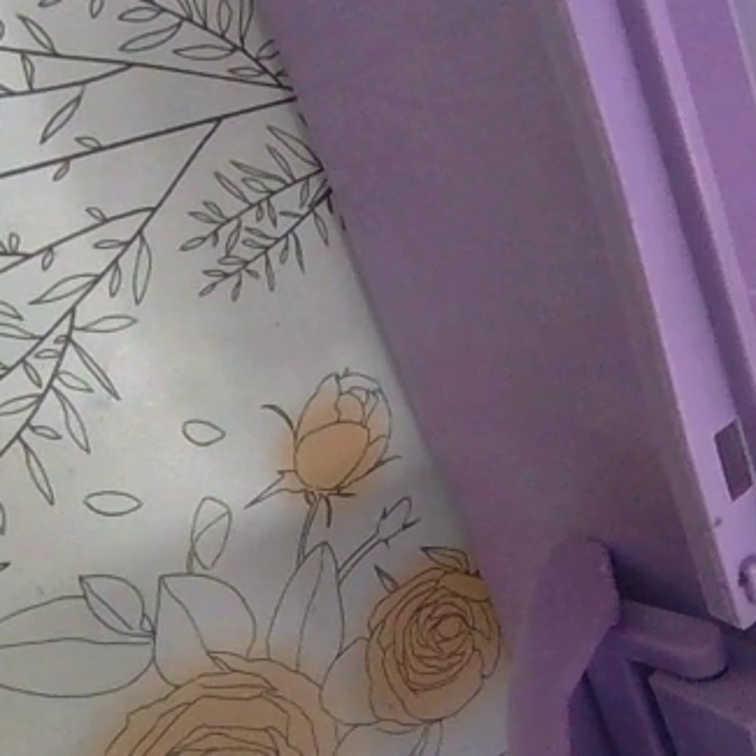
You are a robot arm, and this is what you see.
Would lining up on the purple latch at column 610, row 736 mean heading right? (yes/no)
Yes.
